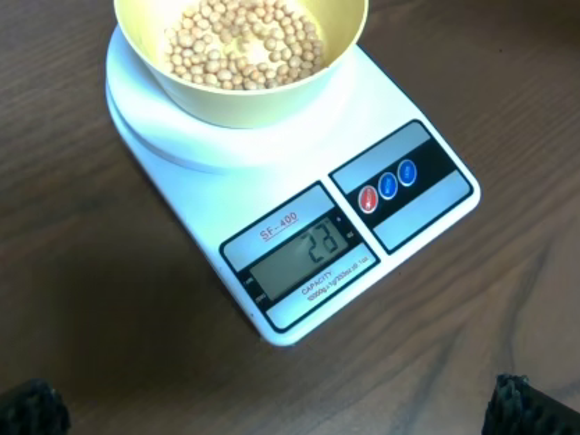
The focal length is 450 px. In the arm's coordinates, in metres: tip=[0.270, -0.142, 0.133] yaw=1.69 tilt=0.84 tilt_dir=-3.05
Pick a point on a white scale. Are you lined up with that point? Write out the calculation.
White scale: pixel (310, 199)
Spot straight below the gripper: (264, 422)
Offset right in the picture ≈ 0.022 m
Offset up in the picture ≈ 0.112 m
Picture right, in the arm's axes = (cos(yaw), sin(yaw)) = (cos(1.69), sin(1.69)) = (-0.119, 0.993)
Picture up, in the arm's axes = (-sin(yaw), cos(yaw)) = (-0.993, -0.119)
Move = offset right * picture right + offset up * picture up = 0.022 * (-0.119, 0.993) + 0.112 * (-0.993, -0.119) = (-0.114, 0.009) m
New position = tip + move = (0.270, -0.142) + (-0.114, 0.009) = (0.156, -0.133) m
Length of the move = sqrt((-0.114)^2 + 0.009^2) = 0.114 m
Lined up (within 0.02 m)? 0.114 >= 0.02, so no
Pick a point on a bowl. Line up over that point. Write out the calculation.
Bowl: pixel (227, 109)
Spot straight below the gripper: (264, 422)
Offset right in the picture ≈ -0.021 m
Offset up in the picture ≈ 0.133 m
Picture right, in the arm's axes = (cos(yaw), sin(yaw)) = (cos(1.69), sin(1.69)) = (-0.119, 0.993)
Picture up, in the arm's axes = (-sin(yaw), cos(yaw)) = (-0.993, -0.119)
Move = offset right * picture right + offset up * picture up = -0.021 * (-0.119, 0.993) + 0.133 * (-0.993, -0.119) = (-0.130, -0.037) m
New position = tip + move = (0.270, -0.142) + (-0.130, -0.037) = (0.140, -0.179) m
Length of the move = sqrt((-0.130)^2 + (-0.037)^2) = 0.135 m
Lined up to begin with (within 0.02 m)? 0.135 >= 0.02, so no
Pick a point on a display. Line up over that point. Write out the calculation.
Display: pixel (317, 245)
Spot straight below the gripper: (264, 422)
Offset right in the picture ≈ 0.026 m
Offset up in the picture ≈ 0.088 m
Picture right, in the arm's axes = (cos(yaw), sin(yaw)) = (cos(1.69), sin(1.69)) = (-0.119, 0.993)
Picture up, in the arm's axes = (-sin(yaw), cos(yaw)) = (-0.993, -0.119)
Move = offset right * picture right + offset up * picture up = 0.026 * (-0.119, 0.993) + 0.088 * (-0.993, -0.119) = (-0.090, 0.015) m
New position = tip + move = (0.270, -0.142) + (-0.090, 0.015) = (0.180, -0.127) m
Length of the move = sqrt((-0.090)^2 + 0.015^2) = 0.091 m
Lined up to begin with (within 0.02 m)? 0.091 >= 0.02, so no
